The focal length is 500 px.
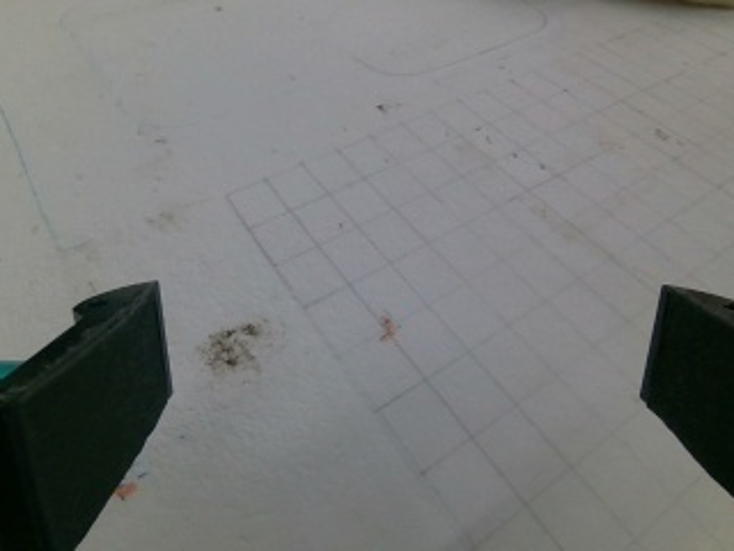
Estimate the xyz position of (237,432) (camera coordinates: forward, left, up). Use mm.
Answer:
(155, 41, -49)

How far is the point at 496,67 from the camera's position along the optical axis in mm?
295

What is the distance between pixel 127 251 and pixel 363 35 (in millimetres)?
206

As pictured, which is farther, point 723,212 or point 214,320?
point 723,212

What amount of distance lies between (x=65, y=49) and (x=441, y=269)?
266mm

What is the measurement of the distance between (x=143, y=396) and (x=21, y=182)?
193mm

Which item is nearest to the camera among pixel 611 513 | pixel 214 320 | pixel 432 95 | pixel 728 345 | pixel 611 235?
pixel 728 345

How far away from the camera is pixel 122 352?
2.99 inches

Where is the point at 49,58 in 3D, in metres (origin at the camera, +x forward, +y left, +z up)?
(0.286, 0.187, 0.128)

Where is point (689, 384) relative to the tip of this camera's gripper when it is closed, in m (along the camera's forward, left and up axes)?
(-0.029, -0.047, -0.011)

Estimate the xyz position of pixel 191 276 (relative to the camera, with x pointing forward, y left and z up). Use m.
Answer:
(0.192, 0.068, 0.000)

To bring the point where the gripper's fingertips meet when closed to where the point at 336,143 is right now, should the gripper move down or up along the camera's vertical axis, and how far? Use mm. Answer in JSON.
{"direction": "up", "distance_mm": 73}

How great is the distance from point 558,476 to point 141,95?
0.872 ft

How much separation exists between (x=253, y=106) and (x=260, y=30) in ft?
0.274

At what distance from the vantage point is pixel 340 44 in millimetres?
306

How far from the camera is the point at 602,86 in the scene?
0.288 m

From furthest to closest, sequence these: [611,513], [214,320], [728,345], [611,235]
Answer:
1. [611,235]
2. [214,320]
3. [611,513]
4. [728,345]

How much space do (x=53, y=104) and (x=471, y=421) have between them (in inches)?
10.28

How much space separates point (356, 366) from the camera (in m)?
0.172

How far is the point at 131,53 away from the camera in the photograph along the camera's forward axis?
291 mm

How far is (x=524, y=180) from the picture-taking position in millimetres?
234

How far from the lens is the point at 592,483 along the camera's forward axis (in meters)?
0.151

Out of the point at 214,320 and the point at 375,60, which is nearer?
the point at 214,320

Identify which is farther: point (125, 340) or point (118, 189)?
point (118, 189)

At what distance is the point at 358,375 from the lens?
6.68 inches

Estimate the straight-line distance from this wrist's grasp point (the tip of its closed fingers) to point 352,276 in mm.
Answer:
83

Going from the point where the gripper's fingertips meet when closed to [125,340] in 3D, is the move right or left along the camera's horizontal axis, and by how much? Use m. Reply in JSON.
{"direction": "left", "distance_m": 0.045}
